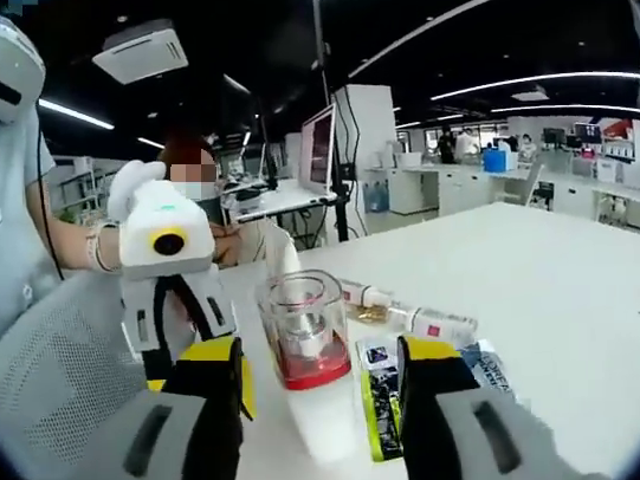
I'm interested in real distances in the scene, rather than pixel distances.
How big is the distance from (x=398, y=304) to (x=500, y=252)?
32.3cm

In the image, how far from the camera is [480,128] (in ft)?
14.26

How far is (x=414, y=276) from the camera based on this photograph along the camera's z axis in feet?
1.44

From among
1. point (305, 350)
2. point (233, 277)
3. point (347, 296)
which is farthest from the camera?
point (233, 277)

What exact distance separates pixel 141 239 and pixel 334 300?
0.427 feet

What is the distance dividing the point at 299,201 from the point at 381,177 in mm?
3705

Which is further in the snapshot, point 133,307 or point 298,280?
point 133,307

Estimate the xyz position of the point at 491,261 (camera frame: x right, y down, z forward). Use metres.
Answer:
(0.351, 0.049, 0.423)

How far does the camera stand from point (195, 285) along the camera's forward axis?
0.597ft

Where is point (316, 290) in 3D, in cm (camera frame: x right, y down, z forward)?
(-0.2, 2.3, 11.1)

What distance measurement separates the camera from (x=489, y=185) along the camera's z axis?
210.1cm

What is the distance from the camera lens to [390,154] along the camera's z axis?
150.45 inches

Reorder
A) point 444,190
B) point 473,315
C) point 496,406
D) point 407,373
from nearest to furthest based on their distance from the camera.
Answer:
point 496,406
point 407,373
point 473,315
point 444,190

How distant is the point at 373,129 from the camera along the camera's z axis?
411.0 centimetres

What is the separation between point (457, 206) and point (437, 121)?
3.20m

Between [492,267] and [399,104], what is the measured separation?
212.74 inches

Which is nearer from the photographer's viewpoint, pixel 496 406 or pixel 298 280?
pixel 496 406

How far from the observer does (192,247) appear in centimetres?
16.2

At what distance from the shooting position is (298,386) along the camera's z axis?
109 millimetres

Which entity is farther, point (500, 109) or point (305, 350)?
point (500, 109)

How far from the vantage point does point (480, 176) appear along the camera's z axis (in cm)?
216.9

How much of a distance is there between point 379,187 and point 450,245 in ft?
12.16

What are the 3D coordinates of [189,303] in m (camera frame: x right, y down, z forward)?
(-0.106, 0.053, 0.180)
